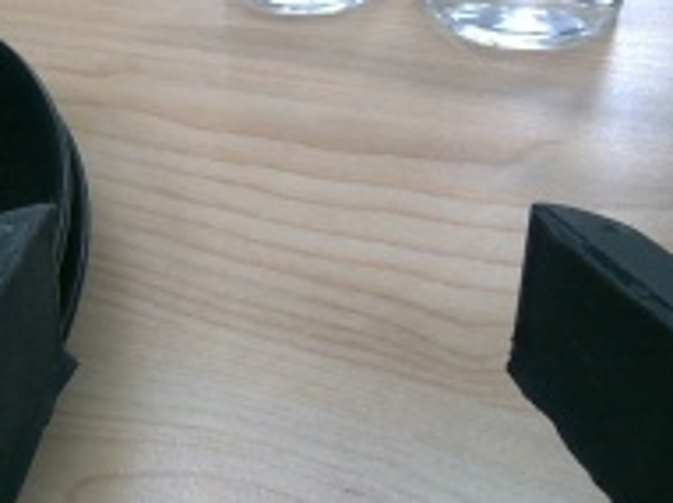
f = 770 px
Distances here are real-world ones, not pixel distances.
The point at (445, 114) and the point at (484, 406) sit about 0.09 meters from each other.
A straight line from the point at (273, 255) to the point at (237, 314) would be 0.02 meters long.
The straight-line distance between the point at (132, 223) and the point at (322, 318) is 0.06 meters.
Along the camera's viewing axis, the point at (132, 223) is 0.20 meters out.
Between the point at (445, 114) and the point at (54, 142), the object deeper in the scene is the point at (445, 114).
